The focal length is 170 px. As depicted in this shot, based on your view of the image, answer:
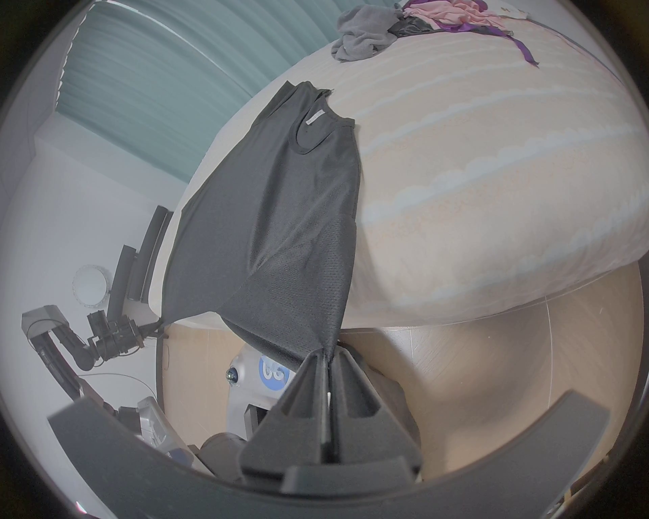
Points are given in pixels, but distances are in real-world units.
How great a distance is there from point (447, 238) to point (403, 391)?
464mm

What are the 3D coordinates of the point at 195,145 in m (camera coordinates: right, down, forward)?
(-1.524, -1.340, 1.544)

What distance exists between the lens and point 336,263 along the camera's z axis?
0.373ft

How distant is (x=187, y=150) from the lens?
1578mm

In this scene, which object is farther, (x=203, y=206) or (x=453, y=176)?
(x=203, y=206)

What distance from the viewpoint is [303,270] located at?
136 mm

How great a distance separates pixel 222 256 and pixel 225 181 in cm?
19.1

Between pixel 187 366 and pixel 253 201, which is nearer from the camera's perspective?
pixel 253 201

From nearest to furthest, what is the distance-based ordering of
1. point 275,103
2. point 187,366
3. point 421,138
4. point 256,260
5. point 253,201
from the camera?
point 421,138 → point 256,260 → point 253,201 → point 275,103 → point 187,366

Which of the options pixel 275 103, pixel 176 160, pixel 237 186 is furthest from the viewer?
pixel 176 160

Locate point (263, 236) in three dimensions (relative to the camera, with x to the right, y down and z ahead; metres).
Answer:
(-0.067, -0.026, 0.188)

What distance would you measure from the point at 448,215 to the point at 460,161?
0.048m

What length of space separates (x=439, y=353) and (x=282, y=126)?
0.631 metres

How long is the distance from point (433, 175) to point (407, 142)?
1.84 inches

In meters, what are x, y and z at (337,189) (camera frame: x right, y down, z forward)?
(0.011, -0.058, 0.139)

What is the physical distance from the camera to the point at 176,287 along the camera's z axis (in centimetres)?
31.6

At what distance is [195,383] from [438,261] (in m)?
1.629

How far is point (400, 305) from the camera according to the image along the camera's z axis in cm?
12.4

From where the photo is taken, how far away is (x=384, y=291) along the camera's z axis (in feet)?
0.395

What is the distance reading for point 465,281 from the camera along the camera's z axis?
9.5cm

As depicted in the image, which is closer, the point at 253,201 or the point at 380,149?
the point at 380,149

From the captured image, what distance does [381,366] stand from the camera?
0.451 metres

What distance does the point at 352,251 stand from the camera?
0.381ft
